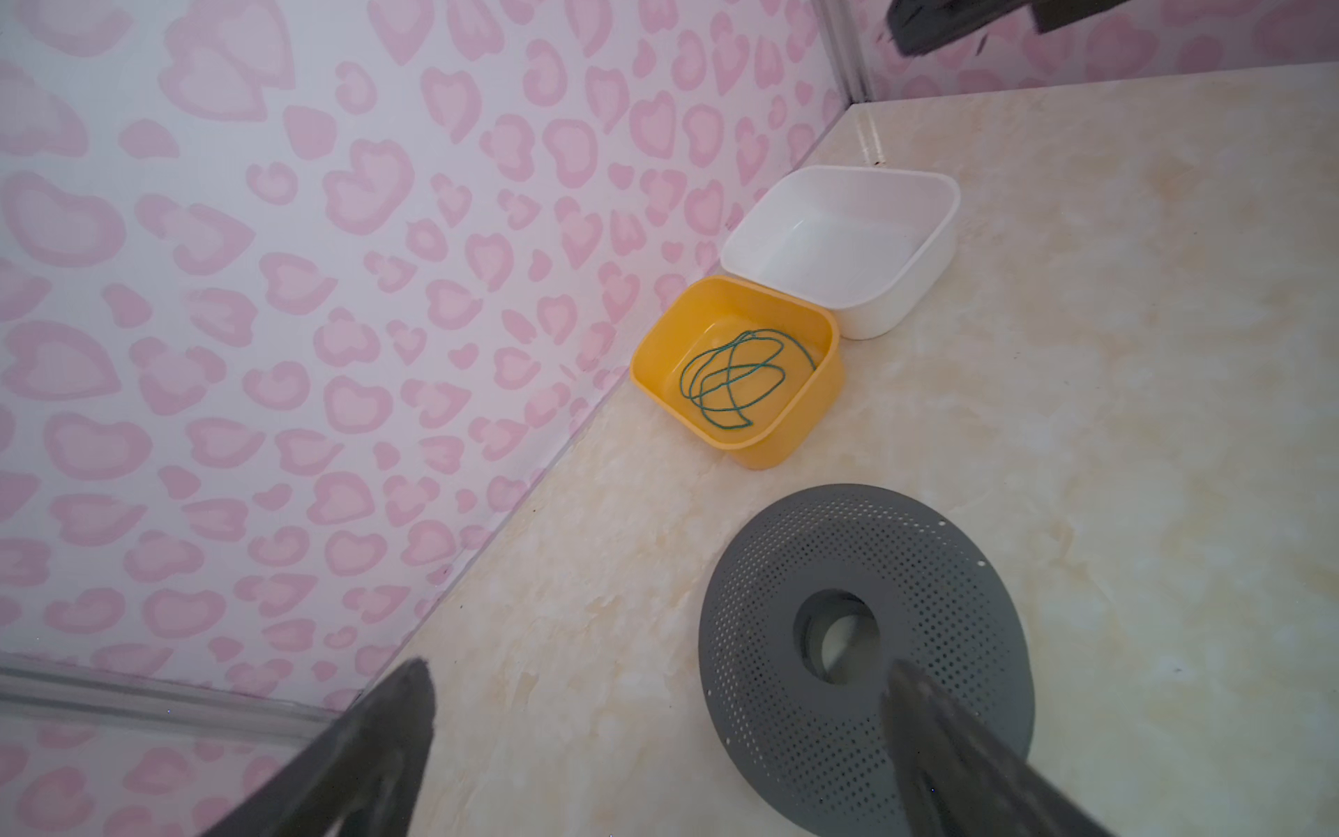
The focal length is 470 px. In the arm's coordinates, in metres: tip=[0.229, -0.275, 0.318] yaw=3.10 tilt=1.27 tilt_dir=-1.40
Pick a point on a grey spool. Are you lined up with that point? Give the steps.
Grey spool: pixel (844, 550)
Where the gripper would land, going straight down: (928, 809)
Error right in the image ≈ 0.007 m (measured parallel to the ground, though from here the point appears left of the landing spot)
Error up in the image ≈ 0.128 m
Image right, in the arm's axes = (cos(yaw), sin(yaw)) = (cos(3.10), sin(3.10)) = (-0.999, 0.042)
Image up, in the arm's axes = (-sin(yaw), cos(yaw)) = (-0.042, -0.999)
Move = error right · image right + error up · image up = 0.007 · (-0.999, 0.042) + 0.128 · (-0.042, -0.999) = (-0.012, -0.128) m
Goal = tip + move = (0.229, -0.275) + (-0.012, -0.128) = (0.217, -0.403) m
Length of the move = √((-0.012)² + (-0.128)²) = 0.129 m
Lined up (within 0.02 m)? 0.129 ≥ 0.02, so no
